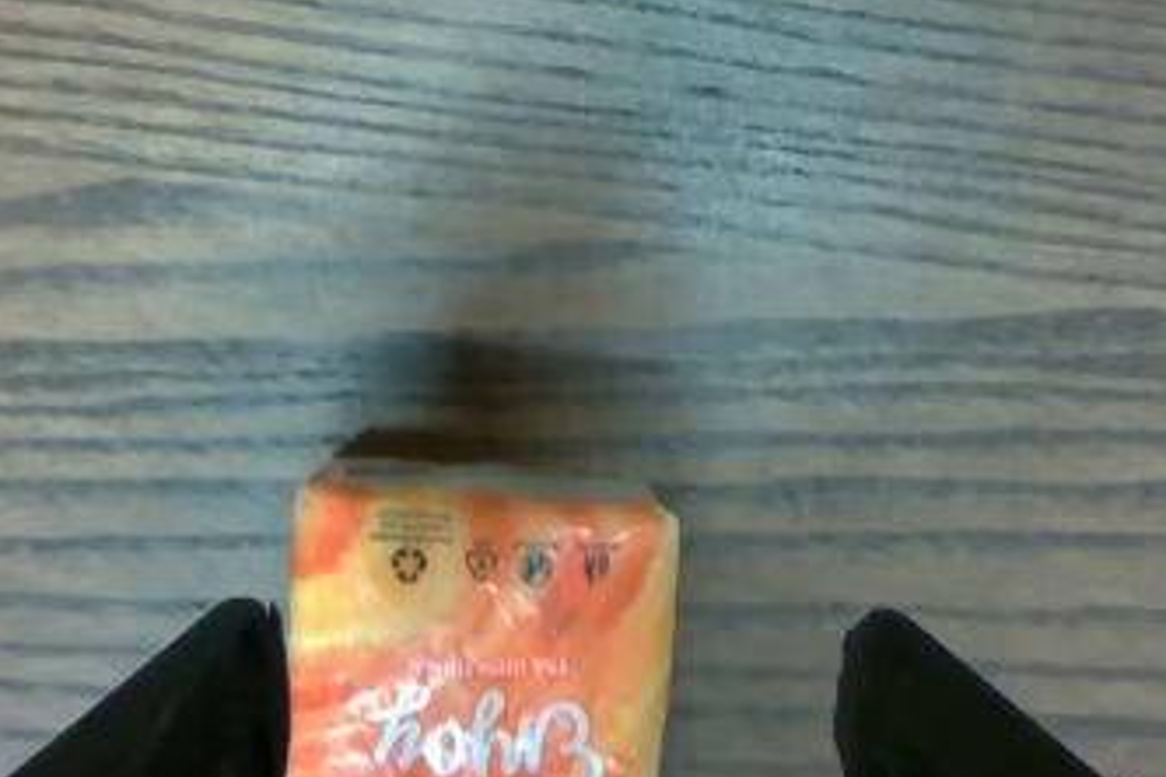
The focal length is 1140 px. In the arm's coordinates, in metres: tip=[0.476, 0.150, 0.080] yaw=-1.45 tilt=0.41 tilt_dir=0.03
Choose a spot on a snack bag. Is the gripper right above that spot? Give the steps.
Snack bag: pixel (481, 572)
Spot straight below the gripper: (559, 495)
Error right in the picture: about -0.011 m
Error up in the picture: about -0.010 m
Picture right, in the arm's axes = (cos(yaw), sin(yaw)) = (cos(-1.45), sin(-1.45)) = (0.121, -0.993)
Picture up, in the arm's axes = (-sin(yaw), cos(yaw)) = (0.993, 0.121)
Move = error right * picture right + error up * picture up = -0.011 * (0.121, -0.993) + (-0.010) * (0.993, 0.121) = (-0.011, 0.010) m
Target = tip + move = (0.476, 0.150) + (-0.011, 0.010) = (0.465, 0.160) m
Length of the move = sqrt((-0.011)^2 + 0.010^2) = 0.015 m
Lined up (within 0.02 m)? 0.015 < 0.02, so yes
